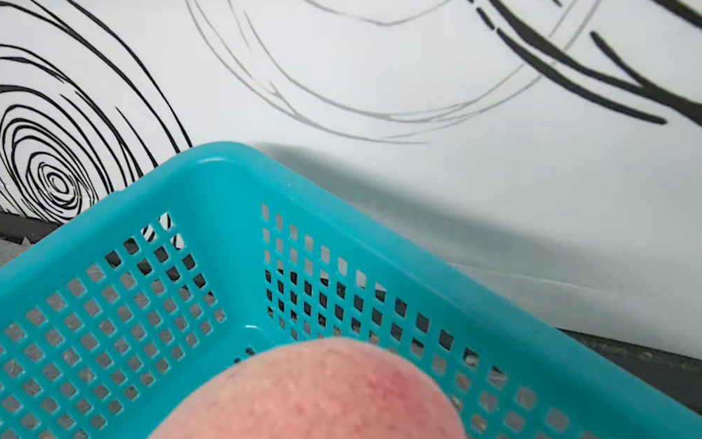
Prompt: From the camera, how far is the spot at pixel (247, 240)?
(A) 40 cm (B) 25 cm (C) 16 cm
Response: B

Prompt: Give an estimate of the distance between the spot at pixel (396, 38) and the spot at pixel (121, 250).
(A) 35 cm (B) 8 cm (C) 74 cm (D) 17 cm
Response: D

Prompt: Determine whether the spot at pixel (131, 112) or the spot at pixel (396, 38) is closer to the camera.
(A) the spot at pixel (396, 38) (B) the spot at pixel (131, 112)
Response: A

Prompt: Need the farther of the spot at pixel (154, 142) and the spot at pixel (121, 250) from the camera.
(A) the spot at pixel (154, 142) (B) the spot at pixel (121, 250)
Response: A

Prompt: The spot at pixel (3, 95) — depth?
(A) 23 cm (B) 34 cm (C) 50 cm (D) 74 cm
Response: B

Prompt: How far away from the viewer does the spot at pixel (16, 192) sit?
(A) 40 cm (B) 25 cm
Response: A

